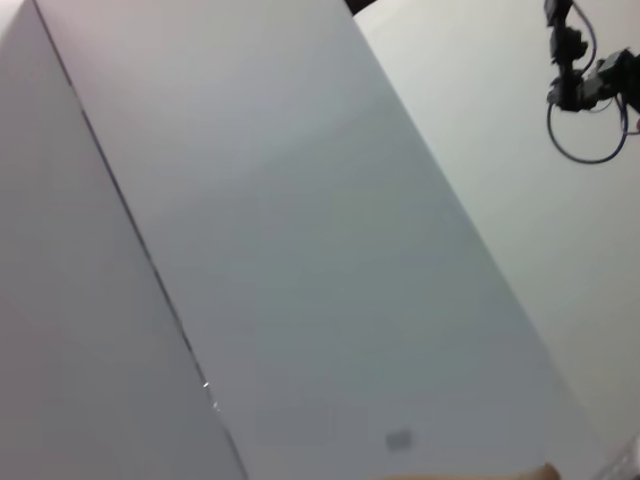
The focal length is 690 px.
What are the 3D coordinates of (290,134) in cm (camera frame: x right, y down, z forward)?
(-3.8, -13.8, 90.3)

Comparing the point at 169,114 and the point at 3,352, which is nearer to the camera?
the point at 3,352

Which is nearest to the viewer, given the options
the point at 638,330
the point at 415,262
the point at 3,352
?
the point at 3,352

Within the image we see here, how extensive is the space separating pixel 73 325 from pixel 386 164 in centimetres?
41.4

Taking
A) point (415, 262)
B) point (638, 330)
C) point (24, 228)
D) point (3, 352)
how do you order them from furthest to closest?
point (638, 330), point (415, 262), point (24, 228), point (3, 352)

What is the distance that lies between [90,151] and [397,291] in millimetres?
456

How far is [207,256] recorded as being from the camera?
35.98 inches

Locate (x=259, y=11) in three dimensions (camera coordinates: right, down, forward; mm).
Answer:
(-79, -302, 922)

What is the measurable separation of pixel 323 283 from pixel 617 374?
1.068 metres

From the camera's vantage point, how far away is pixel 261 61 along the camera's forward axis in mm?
919

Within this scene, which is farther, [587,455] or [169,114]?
[169,114]

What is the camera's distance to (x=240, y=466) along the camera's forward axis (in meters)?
0.871

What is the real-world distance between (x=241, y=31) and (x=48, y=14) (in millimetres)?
306

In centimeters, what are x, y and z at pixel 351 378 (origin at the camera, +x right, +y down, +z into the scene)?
(3.9, 17.2, 85.2)

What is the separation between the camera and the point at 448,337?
827 mm

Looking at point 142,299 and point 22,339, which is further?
point 142,299

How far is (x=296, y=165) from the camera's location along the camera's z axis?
89.7 cm

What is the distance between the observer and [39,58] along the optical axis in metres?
0.948

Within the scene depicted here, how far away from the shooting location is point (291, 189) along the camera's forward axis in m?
0.896

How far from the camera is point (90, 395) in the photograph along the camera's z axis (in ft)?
2.227

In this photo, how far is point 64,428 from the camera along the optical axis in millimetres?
622

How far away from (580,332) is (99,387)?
1.293 metres

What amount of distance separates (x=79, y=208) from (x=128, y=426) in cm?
28.0
